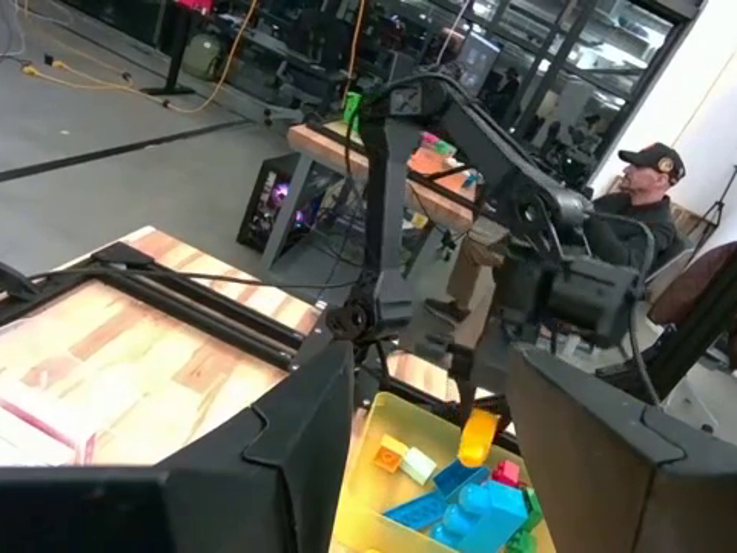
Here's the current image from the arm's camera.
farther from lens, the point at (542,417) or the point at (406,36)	the point at (406,36)
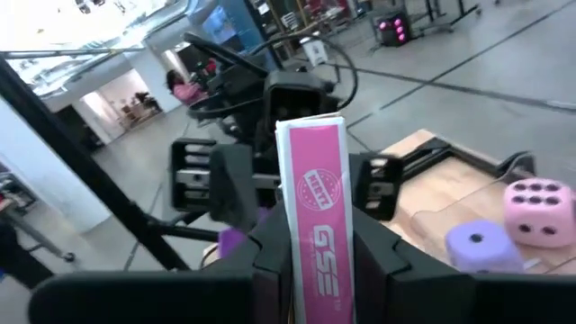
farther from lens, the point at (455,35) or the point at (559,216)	the point at (455,35)
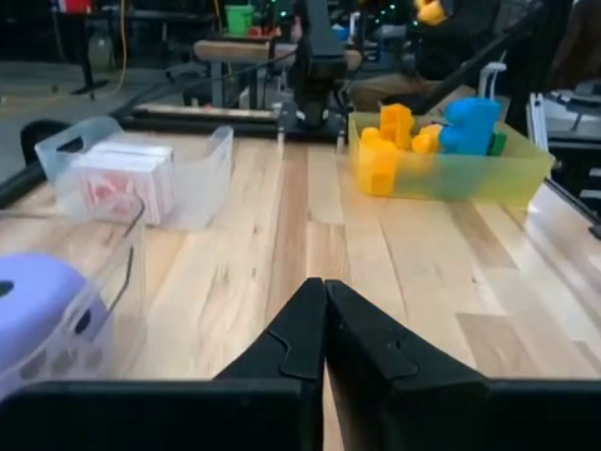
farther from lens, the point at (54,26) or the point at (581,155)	the point at (54,26)
